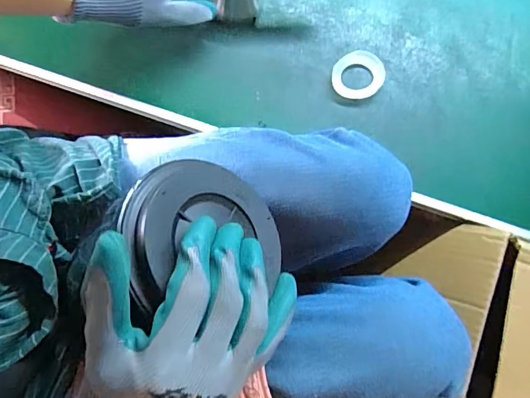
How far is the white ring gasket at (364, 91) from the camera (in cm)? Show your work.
Edge pixels: (330, 76), (386, 76)
Real size: about 6.5 cm
Size in the image = 386 - 330 = 56 px
Focal length: about 430 px
Distance = focal length * real size / size in the image = 430 * 6.5 / 56 = 49.9 cm
